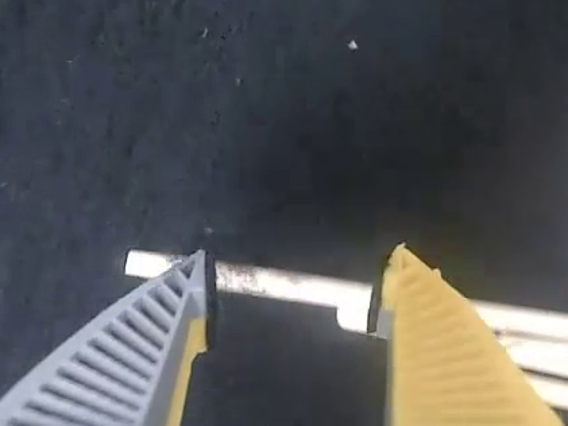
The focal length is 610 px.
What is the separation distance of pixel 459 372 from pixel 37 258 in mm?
91

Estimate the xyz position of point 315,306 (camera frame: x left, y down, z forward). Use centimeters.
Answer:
(-0.7, 2.2, 14.3)

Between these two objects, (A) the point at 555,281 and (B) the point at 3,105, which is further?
(A) the point at 555,281

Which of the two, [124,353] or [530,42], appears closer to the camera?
[124,353]

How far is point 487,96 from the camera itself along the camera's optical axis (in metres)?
0.127

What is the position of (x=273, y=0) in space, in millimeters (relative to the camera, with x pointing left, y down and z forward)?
(2, -41, 117)

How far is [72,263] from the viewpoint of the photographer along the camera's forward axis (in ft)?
0.446

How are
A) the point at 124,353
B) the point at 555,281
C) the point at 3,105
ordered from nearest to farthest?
1. the point at 124,353
2. the point at 3,105
3. the point at 555,281

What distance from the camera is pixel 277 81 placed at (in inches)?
4.85

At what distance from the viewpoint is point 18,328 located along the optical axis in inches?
5.57

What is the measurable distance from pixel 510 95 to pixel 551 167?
1.9 centimetres

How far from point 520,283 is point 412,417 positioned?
0.068 metres

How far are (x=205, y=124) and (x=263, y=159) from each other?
0.014m

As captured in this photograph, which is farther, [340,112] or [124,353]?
[340,112]

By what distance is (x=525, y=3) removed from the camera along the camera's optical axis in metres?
0.120

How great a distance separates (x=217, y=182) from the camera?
0.130 m

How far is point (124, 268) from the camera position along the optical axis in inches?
5.40

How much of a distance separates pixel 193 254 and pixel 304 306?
0.029 meters

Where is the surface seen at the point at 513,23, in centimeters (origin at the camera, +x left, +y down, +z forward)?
(-4.6, -3.8, 12.1)

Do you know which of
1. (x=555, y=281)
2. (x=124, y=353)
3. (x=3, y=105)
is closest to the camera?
(x=124, y=353)

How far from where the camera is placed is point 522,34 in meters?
0.122

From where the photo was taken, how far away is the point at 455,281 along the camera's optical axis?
0.143 metres
